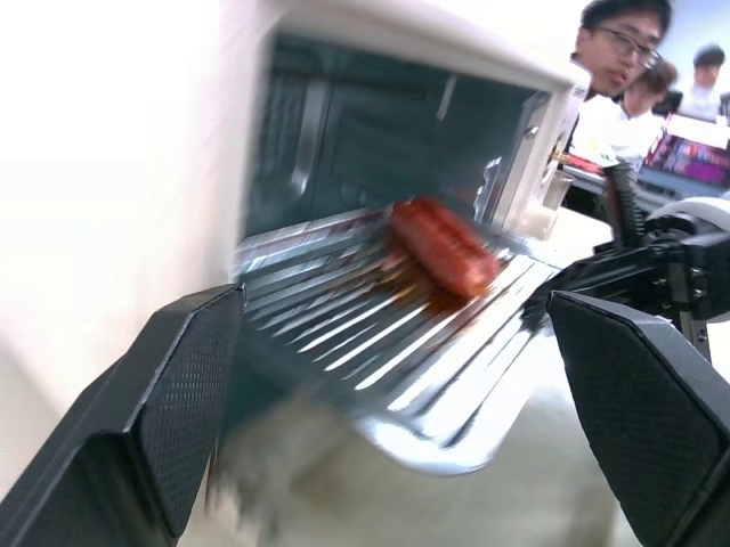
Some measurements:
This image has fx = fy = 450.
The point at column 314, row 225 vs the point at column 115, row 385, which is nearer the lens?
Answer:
The point at column 115, row 385
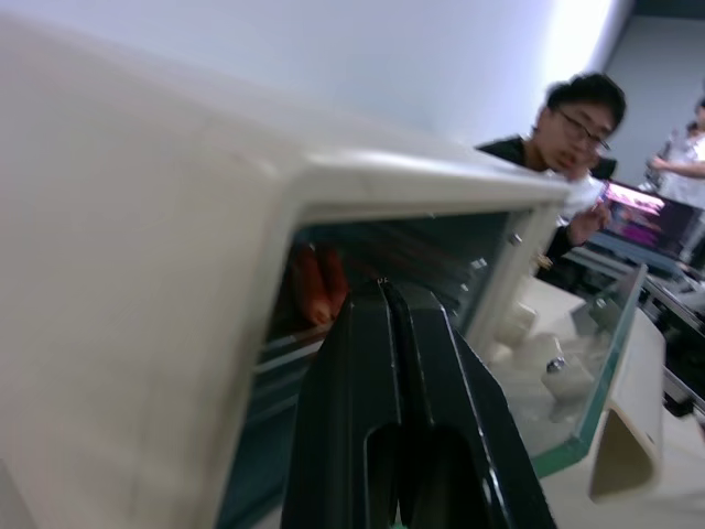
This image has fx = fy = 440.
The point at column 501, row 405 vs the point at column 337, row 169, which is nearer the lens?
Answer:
The point at column 501, row 405
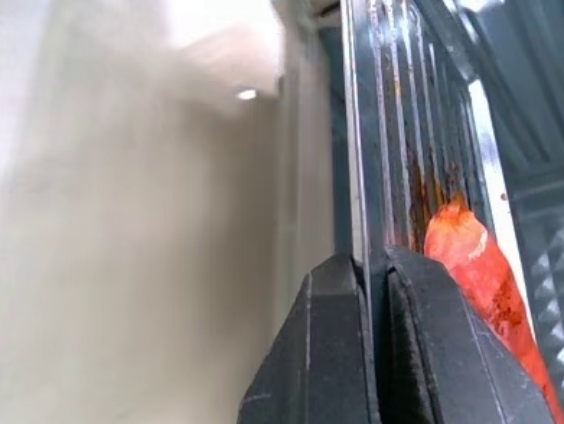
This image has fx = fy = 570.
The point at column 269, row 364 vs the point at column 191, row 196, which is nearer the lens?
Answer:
The point at column 269, row 364
